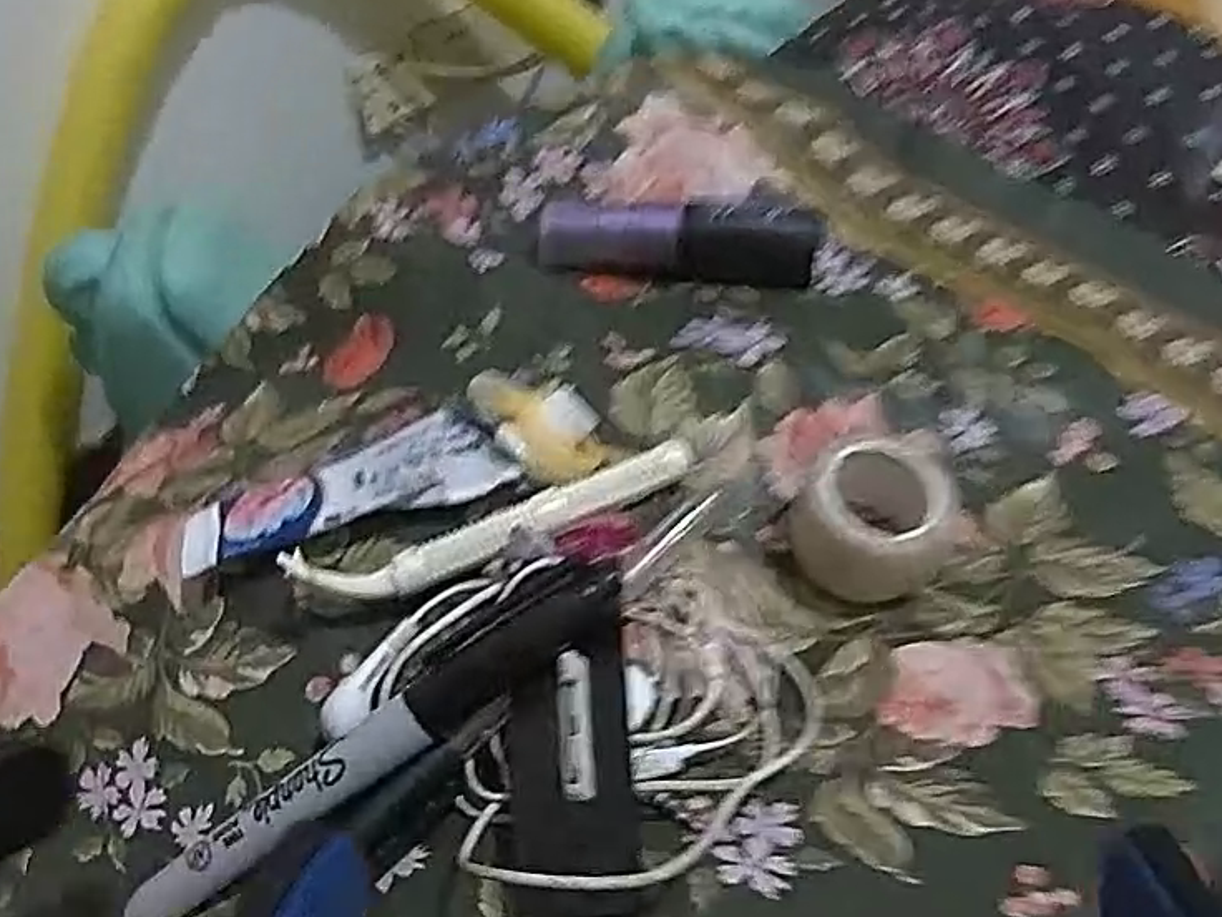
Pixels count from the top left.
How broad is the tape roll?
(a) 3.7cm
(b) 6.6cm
a
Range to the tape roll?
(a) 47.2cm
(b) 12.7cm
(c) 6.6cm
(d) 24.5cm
d
